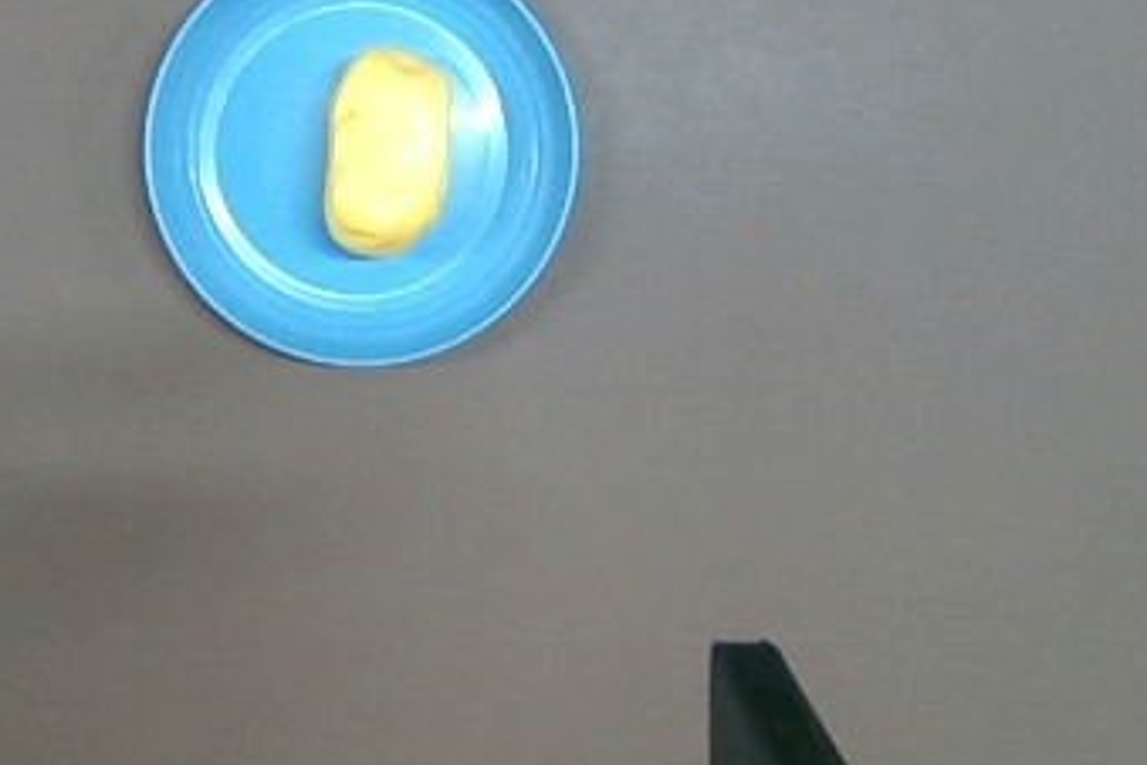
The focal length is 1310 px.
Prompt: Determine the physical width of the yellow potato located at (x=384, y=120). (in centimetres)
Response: 5 centimetres

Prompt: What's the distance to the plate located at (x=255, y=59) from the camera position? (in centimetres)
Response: 61 centimetres

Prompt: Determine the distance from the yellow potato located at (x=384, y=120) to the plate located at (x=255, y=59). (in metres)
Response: 0.08 metres

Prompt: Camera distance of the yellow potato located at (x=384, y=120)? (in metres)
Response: 0.57 metres

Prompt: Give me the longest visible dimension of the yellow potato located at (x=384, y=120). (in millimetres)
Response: 89 millimetres

